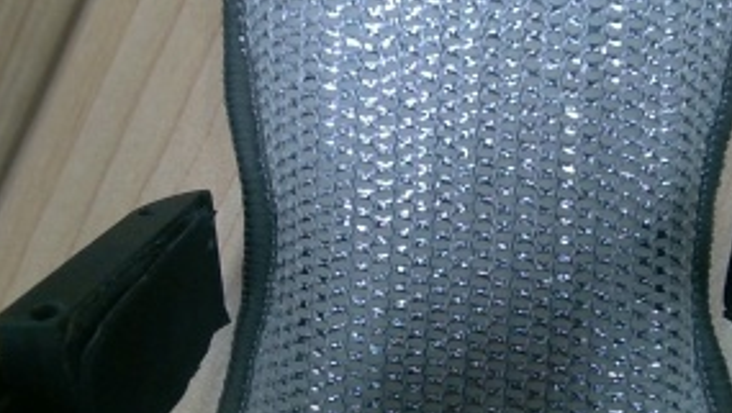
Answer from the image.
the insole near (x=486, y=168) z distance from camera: 3.2 inches
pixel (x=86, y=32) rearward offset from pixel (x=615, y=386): 1.1 inches
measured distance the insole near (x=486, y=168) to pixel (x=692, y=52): 1.7 inches
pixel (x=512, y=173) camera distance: 3.3 inches
